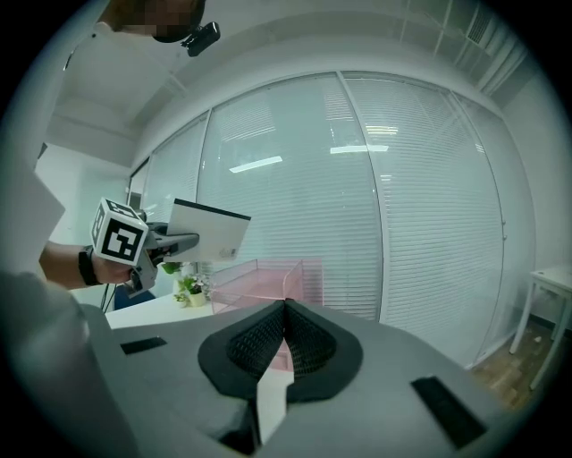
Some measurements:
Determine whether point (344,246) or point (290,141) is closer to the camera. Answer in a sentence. The nearer one is point (344,246).
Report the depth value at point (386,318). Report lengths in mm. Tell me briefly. Approximately 494 mm.
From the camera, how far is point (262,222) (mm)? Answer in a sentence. I'd say 693 mm.
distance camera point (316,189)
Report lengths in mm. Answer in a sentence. I'd say 630 mm.
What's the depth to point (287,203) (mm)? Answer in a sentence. The camera is 664 mm from point (287,203).
